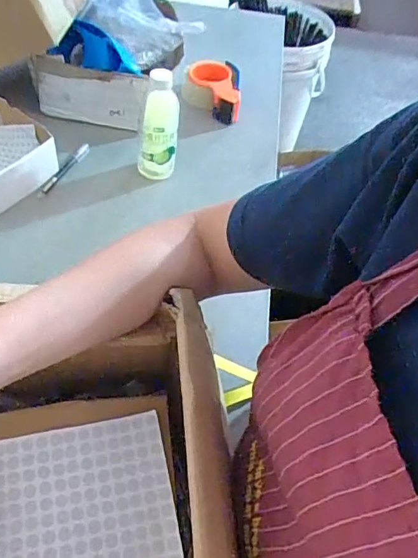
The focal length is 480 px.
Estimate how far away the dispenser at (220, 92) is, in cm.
90.6
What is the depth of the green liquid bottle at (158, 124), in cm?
71.6
